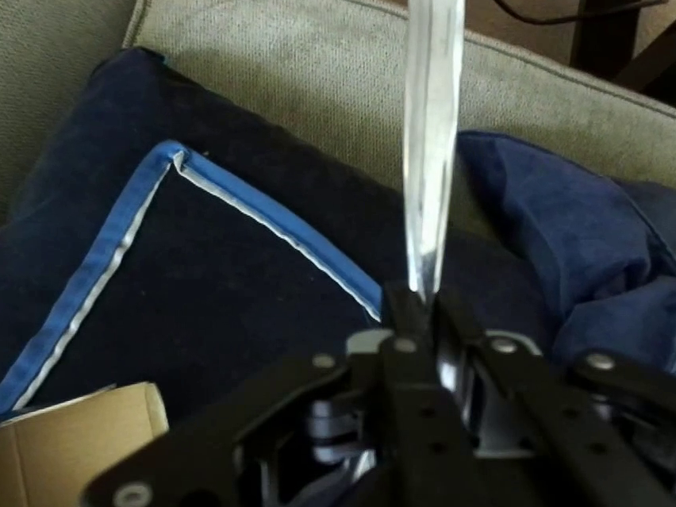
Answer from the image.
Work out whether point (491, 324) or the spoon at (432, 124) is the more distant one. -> point (491, 324)
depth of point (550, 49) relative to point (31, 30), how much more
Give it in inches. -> 19.0 inches
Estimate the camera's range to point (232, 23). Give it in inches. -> 18.3 inches
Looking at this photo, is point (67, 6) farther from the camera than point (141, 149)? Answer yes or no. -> yes
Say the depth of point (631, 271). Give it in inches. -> 14.1 inches
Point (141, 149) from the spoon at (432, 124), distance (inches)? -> 9.2 inches
